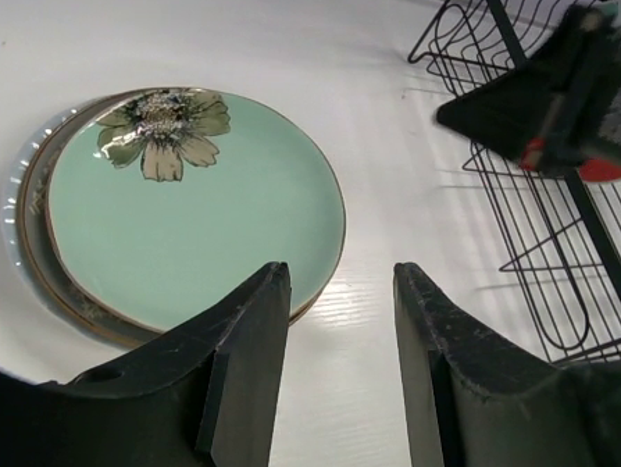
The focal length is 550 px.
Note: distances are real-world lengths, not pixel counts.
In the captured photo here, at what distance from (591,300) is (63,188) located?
517 millimetres

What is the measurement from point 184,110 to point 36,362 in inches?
7.49

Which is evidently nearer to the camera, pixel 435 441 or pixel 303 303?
pixel 435 441

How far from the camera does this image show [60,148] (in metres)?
0.36

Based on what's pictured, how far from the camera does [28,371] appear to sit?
32.5 cm

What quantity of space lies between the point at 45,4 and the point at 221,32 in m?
0.14

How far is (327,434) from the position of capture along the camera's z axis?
0.38 m

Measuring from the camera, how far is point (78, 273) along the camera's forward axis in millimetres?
334

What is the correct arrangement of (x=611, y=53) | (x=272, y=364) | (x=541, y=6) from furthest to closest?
(x=541, y=6) > (x=611, y=53) > (x=272, y=364)

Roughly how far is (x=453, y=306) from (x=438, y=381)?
0.125 feet

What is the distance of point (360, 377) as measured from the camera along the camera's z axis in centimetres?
40.9

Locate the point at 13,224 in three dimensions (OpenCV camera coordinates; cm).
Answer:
(-17.2, -0.6, 33.1)

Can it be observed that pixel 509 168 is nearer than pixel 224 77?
No

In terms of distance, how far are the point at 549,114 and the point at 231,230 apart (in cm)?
21.7

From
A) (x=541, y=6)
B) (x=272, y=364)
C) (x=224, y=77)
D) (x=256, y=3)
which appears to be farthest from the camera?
(x=541, y=6)

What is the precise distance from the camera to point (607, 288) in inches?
23.24

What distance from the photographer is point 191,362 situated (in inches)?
3.27

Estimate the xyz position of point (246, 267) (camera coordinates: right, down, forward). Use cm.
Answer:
(-4.2, 2.2, 37.0)

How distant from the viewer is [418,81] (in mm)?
608

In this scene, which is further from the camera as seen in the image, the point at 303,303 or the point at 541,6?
the point at 541,6

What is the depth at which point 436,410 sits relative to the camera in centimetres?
6.6

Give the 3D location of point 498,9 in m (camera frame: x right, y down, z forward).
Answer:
(0.182, -0.218, 0.504)

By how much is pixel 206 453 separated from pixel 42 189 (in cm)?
31.3
